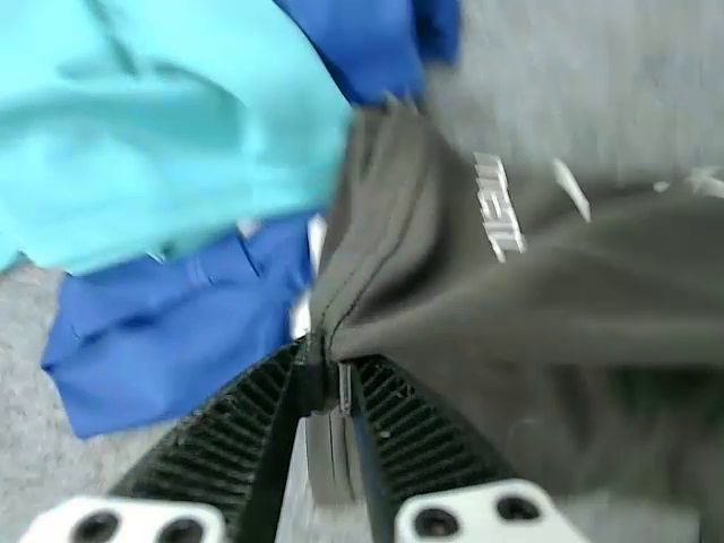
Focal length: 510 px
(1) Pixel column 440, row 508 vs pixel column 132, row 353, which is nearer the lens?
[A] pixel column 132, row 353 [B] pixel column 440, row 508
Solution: B
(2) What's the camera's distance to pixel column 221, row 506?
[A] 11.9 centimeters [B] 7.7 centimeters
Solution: B
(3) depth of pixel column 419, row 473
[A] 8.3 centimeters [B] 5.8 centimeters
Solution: A
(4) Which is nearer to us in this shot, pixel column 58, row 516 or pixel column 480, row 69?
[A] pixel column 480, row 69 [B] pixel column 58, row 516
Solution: B
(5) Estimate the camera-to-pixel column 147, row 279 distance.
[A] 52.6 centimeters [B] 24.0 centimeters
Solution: B
